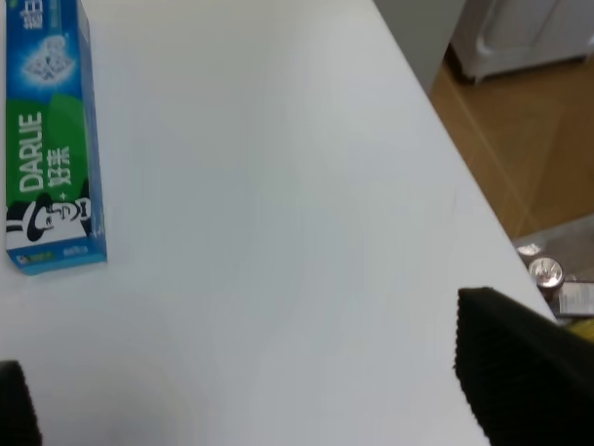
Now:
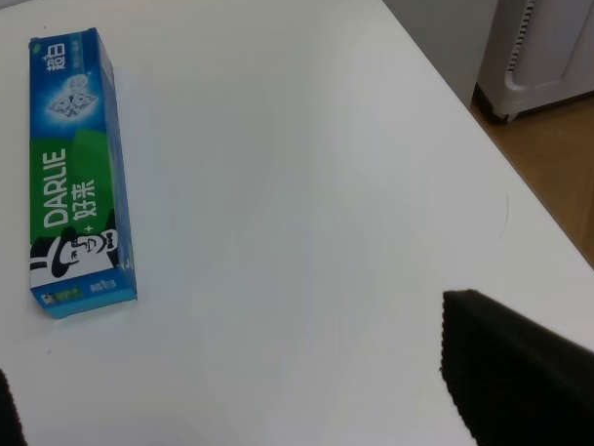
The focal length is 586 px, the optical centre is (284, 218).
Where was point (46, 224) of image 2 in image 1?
[21, 189]
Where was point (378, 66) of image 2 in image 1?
[348, 48]
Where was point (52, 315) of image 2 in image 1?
[25, 272]
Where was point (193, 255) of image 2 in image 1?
[161, 224]
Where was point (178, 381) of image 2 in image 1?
[141, 340]
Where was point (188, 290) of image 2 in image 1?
[155, 257]
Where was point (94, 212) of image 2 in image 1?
[68, 179]
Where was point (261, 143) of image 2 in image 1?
[231, 118]
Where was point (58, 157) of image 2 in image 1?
[33, 121]
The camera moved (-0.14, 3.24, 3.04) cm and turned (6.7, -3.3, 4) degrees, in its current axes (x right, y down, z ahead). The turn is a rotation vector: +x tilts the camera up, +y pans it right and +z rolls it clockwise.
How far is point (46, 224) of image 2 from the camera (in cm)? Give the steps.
In image 1: (21, 189)
Lens distortion: small
With the camera's turn undone = (21, 189) rotated by (-6.7, 3.3, -4) degrees = (61, 274)
Shift in y = 274 - 224 = 50 px
Pixels from centre = 274 - 218 = 56 px
Depth = (focal length · move down - pixels from centre · move ahead) / shift = (586 · 3.24 - 56 · 3.04) / 50 = (1898.64 - 170.24) / 50 = 1728.4 / 50 = 34.6 cm
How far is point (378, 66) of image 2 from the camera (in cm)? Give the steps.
In image 1: (348, 48)
Lens distortion: small
With the camera's turn undone = (348, 48) rotated by (-6.7, 3.3, -4) degrees = (371, 114)
Shift in y = 114 - 66 = 48 px
Pixels from centre = 114 - 218 = -104 px
Depth = (focal length · move down - pixels from centre · move ahead) / shift = (586 · 3.24 - (-104) · 3.04) / 48 = (1898.64 - (-316.16)) / 48 = 2214.8 / 48 = 46.1 cm
